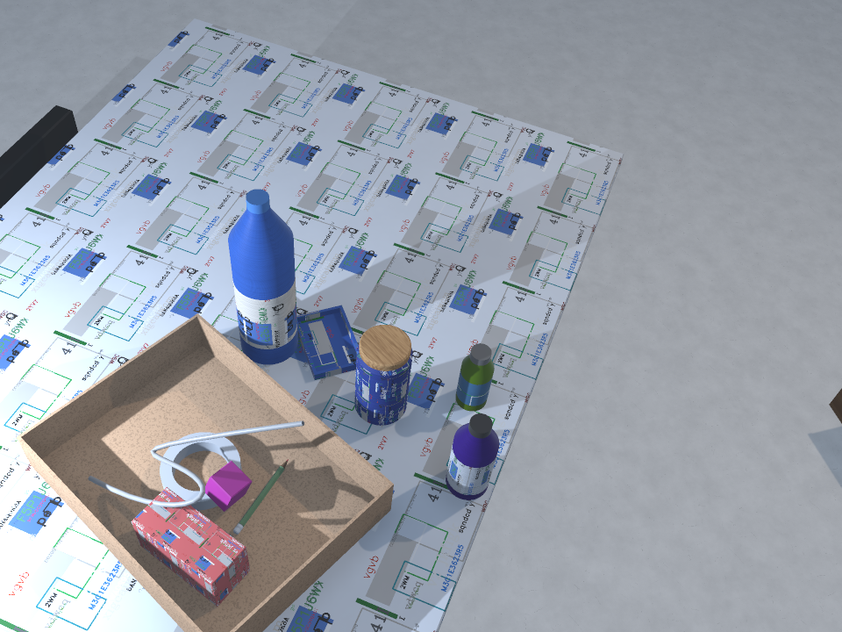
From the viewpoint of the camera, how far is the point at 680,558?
222.7cm

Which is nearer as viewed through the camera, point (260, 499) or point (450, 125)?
point (260, 499)

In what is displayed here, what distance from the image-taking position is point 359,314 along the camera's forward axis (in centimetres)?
146.6

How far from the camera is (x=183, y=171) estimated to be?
1.638m

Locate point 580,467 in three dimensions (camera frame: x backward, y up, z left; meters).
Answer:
(-2.365, -0.393, -0.414)

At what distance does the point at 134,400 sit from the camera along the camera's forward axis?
1.329 m

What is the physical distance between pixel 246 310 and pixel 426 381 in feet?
0.969

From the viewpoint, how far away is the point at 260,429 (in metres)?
1.156

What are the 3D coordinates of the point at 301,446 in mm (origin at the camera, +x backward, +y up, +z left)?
(-1303, -186, 171)

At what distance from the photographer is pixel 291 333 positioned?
1363mm

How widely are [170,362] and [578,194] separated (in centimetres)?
79.6

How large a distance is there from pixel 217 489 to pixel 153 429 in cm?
17.7

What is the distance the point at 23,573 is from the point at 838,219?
108.32 inches

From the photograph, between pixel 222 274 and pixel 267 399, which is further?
pixel 222 274

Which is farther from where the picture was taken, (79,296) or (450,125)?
(450,125)

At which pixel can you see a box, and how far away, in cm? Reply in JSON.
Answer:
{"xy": [192, 547], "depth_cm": 112.0}

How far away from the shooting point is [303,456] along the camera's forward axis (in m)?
1.293

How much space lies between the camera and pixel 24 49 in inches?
128.13
